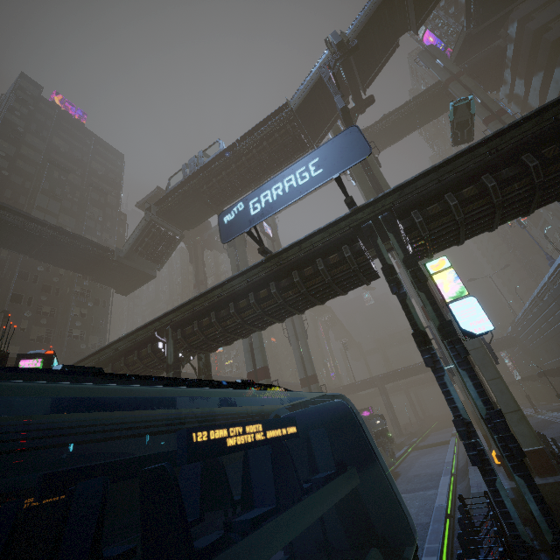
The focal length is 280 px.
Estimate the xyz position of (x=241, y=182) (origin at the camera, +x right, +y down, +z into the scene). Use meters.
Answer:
(-3.96, -10.14, 29.11)

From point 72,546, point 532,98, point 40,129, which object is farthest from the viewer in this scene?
point 40,129

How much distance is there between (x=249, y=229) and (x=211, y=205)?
20.3 meters

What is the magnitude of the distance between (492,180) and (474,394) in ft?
25.2

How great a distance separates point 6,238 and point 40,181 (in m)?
17.1

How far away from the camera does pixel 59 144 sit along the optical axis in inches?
1821

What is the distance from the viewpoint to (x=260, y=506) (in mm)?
3287

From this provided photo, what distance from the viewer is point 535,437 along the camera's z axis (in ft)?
47.9

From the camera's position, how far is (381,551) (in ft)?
17.2

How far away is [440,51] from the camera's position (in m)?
39.4

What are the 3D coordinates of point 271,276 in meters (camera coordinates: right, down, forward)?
(-0.42, -0.20, 14.21)

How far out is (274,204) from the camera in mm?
12664

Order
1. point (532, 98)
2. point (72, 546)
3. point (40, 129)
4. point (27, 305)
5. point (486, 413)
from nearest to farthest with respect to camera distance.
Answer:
1. point (72, 546)
2. point (486, 413)
3. point (27, 305)
4. point (532, 98)
5. point (40, 129)

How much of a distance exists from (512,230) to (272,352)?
6383cm

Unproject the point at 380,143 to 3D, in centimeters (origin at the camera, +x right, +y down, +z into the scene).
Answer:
(1600, -2173, 4472)

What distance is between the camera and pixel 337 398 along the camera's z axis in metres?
65.2

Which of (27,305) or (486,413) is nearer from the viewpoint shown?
(486,413)

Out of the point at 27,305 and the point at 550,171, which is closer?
the point at 550,171

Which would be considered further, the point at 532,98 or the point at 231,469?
the point at 532,98

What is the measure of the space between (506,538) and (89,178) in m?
61.8

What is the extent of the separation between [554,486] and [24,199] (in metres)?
56.4

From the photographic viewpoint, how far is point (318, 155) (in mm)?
12281

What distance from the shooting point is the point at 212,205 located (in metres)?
31.2
